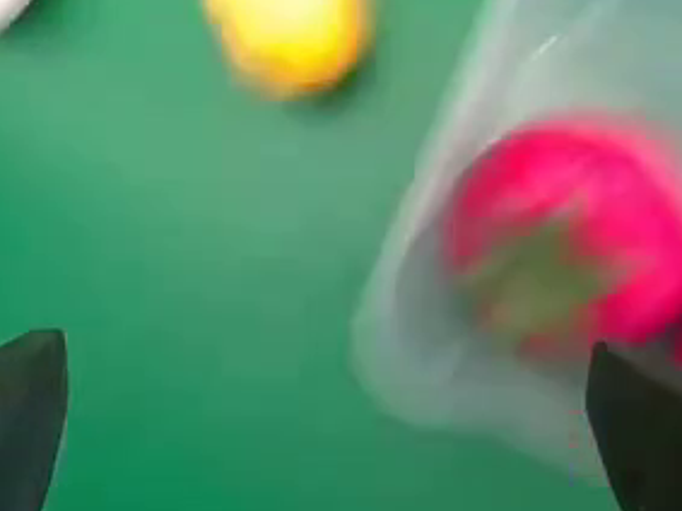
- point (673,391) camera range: 9.2cm
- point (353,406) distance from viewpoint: 28.6cm
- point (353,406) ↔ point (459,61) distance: 12.9cm
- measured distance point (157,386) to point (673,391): 23.6cm
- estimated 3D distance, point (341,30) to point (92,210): 12.6cm
